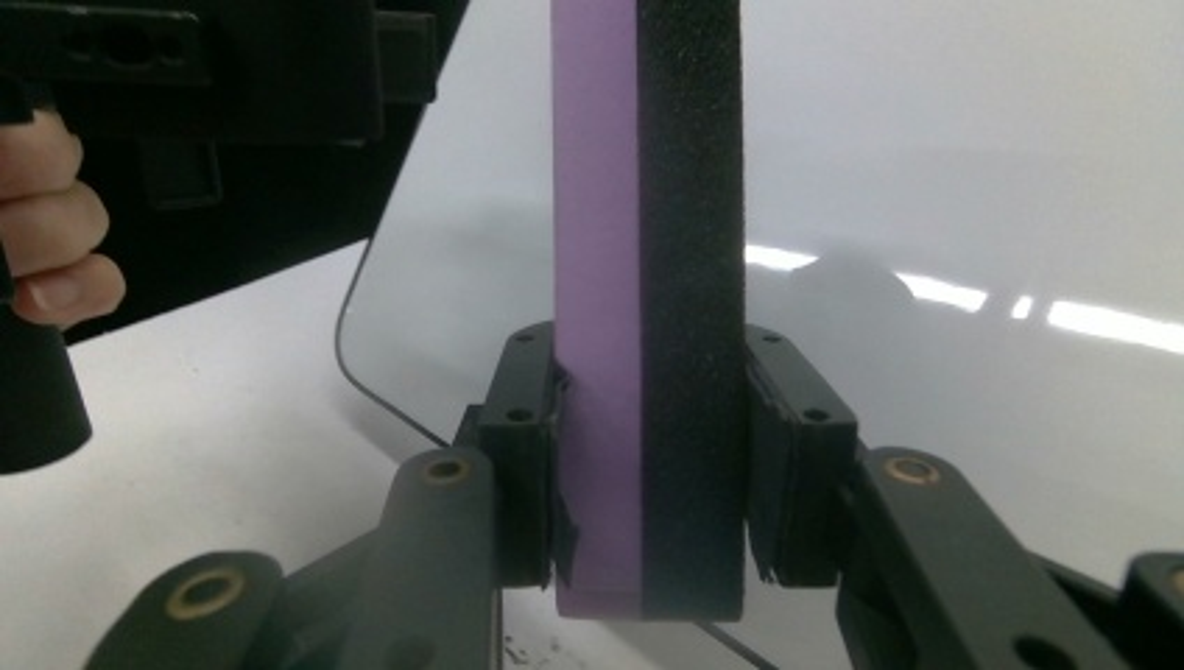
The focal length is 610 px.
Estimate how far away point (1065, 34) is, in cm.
15.2
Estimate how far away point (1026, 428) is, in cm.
13.7
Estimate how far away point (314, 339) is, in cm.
37.8
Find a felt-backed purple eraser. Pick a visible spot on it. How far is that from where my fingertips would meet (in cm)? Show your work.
Where the fingertips would meet: at (638, 369), depth ≈ 11.2 cm
Felt-backed purple eraser: at (643, 51), depth ≈ 7.6 cm
Forward = object depth - fingertip depth = 7.6 - 11.2 = -3.6 cm
Right of the fingertips ≈ -0.2 cm
Down from the fingertips ≈ -4.2 cm
Total distance = √(forward² + right² + down²) = √((-3.6)² + (-0.2)² + (-4.2)²) = 5.5 cm
